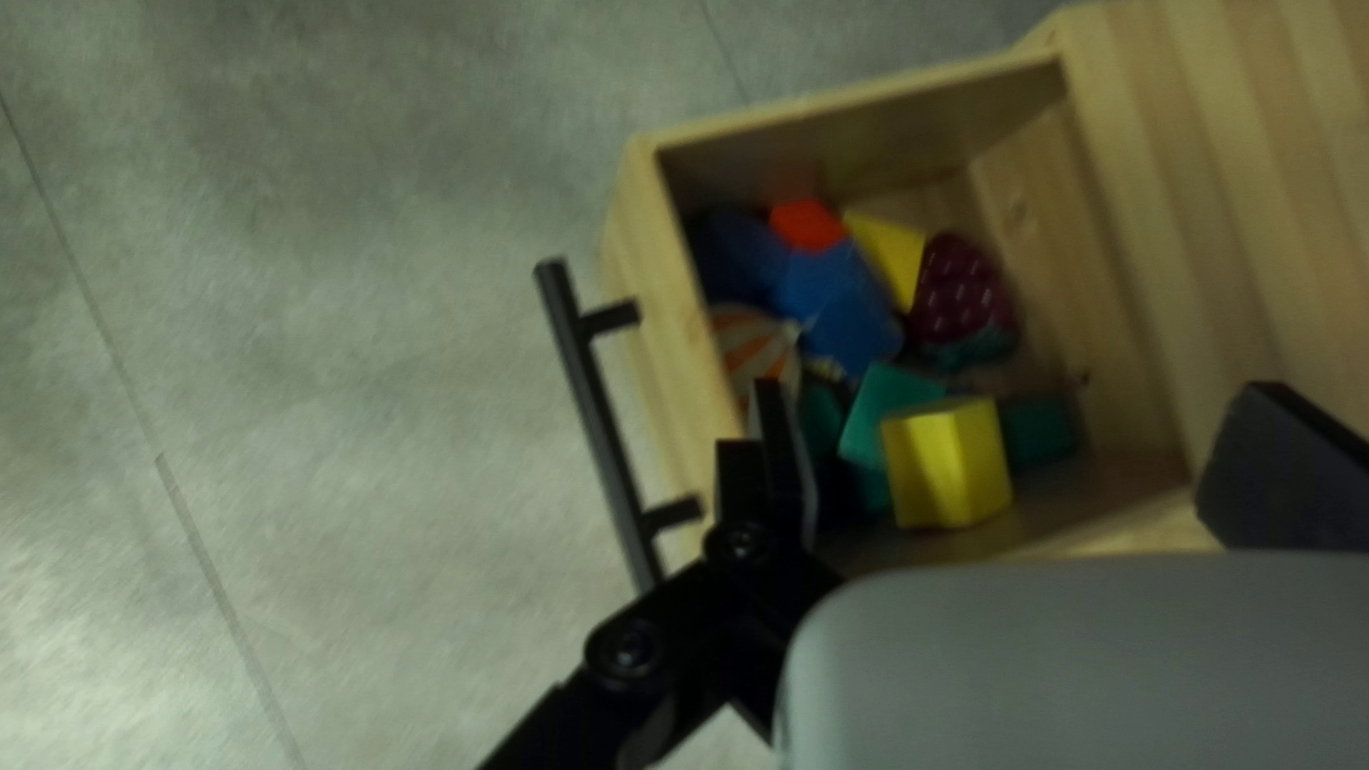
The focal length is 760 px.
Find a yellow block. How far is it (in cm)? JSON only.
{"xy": [943, 439], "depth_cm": 27.3}
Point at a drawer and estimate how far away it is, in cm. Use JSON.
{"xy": [1109, 148], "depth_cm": 23.1}
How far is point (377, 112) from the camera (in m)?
0.348
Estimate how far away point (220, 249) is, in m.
0.330
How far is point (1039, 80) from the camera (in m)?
0.252
